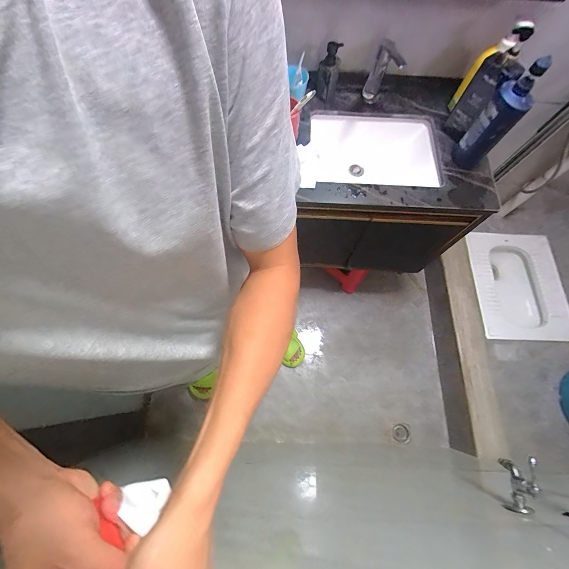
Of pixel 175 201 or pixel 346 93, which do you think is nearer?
pixel 175 201

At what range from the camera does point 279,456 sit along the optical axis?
1248 millimetres

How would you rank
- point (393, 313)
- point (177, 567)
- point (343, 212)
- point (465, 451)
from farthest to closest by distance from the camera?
point (393, 313) > point (465, 451) > point (343, 212) > point (177, 567)

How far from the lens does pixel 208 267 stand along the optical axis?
0.920 ft

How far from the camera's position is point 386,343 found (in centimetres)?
142.5

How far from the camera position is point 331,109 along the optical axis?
908 mm

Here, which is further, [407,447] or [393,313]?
[393,313]

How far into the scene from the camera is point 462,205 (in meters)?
0.799

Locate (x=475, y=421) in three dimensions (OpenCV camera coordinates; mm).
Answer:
(784, 565, 1144)

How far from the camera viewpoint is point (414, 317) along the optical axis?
4.784ft

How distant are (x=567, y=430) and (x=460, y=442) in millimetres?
376

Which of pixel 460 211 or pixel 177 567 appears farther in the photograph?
pixel 460 211

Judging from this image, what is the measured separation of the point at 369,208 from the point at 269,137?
643 mm

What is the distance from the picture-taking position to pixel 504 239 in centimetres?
133.8

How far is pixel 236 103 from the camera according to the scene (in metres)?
0.198

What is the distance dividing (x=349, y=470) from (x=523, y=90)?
55.07 inches

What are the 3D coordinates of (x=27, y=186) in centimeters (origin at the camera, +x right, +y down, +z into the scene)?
(-13.6, -5.2, 14.7)

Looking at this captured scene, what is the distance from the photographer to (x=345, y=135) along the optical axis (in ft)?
3.302

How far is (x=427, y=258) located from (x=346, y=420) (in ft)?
2.691

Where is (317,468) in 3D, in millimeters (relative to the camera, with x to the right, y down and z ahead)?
(146, 809, 1225)

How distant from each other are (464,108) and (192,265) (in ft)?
3.056

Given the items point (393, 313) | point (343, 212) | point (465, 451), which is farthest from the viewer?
point (393, 313)

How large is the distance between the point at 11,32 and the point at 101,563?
32.0cm
